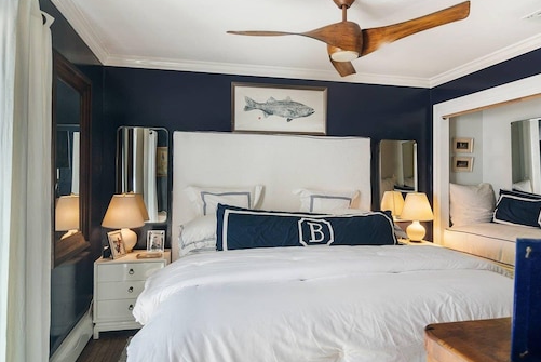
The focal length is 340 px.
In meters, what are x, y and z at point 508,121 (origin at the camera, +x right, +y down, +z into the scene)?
(2.71, -0.68, 3.83)

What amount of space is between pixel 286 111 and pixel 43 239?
2475mm

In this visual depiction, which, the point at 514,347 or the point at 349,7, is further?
the point at 349,7

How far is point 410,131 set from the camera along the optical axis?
12.6ft

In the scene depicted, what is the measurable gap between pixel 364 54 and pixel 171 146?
6.65 ft

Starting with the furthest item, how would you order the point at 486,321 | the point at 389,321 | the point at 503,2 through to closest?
the point at 503,2 > the point at 389,321 > the point at 486,321

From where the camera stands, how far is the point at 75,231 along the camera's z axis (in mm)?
2630

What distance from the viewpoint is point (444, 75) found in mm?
3602

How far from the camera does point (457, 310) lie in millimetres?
1547

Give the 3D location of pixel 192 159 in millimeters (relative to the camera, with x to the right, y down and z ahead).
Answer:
(-746, -208, 3345)

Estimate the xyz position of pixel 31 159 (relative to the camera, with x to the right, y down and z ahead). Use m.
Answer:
(-1.05, -0.10, 1.55)

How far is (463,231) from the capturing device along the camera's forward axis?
3.51 metres

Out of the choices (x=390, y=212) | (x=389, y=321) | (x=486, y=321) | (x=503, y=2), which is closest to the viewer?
(x=486, y=321)

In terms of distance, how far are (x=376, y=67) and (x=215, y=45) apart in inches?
63.6

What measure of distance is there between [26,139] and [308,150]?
2473mm

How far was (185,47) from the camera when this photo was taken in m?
2.97

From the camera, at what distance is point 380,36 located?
6.57ft

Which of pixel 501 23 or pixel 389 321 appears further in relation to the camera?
pixel 501 23

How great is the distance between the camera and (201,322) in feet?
4.58

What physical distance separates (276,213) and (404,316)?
1435 mm

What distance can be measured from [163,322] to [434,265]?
5.21 feet

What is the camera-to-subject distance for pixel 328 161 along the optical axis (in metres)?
3.56

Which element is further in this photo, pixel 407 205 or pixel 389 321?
pixel 407 205
